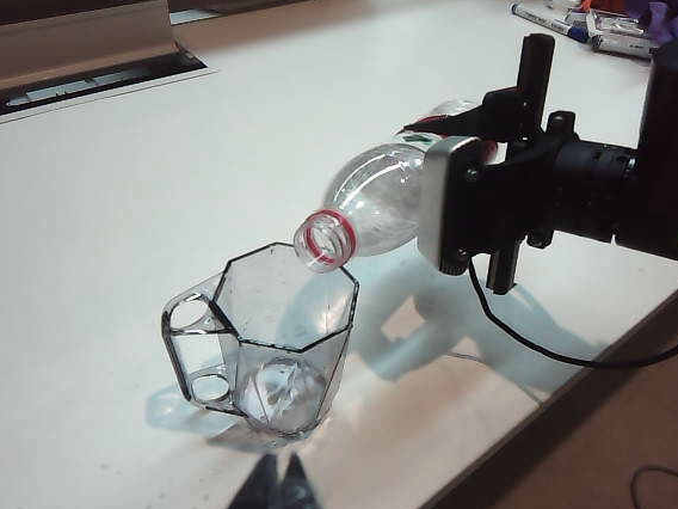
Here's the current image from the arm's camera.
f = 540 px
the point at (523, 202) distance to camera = 31.9 centimeters
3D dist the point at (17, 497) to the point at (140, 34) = 59.1 centimeters
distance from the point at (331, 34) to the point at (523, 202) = 59.0 centimeters
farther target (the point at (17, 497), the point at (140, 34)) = the point at (140, 34)
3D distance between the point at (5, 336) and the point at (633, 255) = 52.3 centimeters
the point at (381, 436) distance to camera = 34.9 centimeters
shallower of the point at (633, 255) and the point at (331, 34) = the point at (633, 255)
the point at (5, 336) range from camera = 37.7 centimeters
